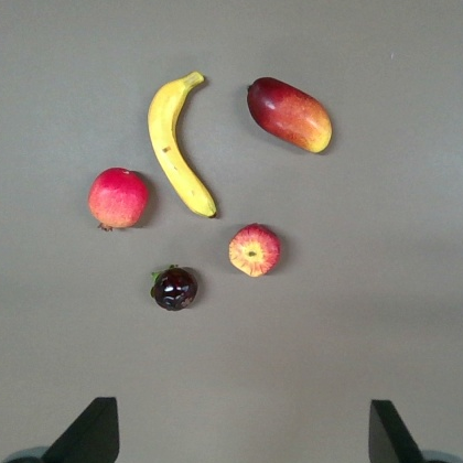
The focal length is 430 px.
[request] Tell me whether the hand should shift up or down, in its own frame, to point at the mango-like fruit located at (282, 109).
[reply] The gripper should go up.
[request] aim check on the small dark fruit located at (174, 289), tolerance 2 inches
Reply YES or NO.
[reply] NO
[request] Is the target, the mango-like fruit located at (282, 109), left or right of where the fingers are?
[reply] Should be right.
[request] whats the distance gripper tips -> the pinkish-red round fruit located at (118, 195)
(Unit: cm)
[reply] It measures 44.4 centimeters.
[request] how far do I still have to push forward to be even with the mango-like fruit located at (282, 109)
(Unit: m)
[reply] Looks like 0.382 meters.
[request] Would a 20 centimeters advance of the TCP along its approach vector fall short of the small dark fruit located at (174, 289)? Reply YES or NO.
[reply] YES
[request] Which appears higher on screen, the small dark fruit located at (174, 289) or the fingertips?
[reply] The small dark fruit located at (174, 289) is higher in the shot.
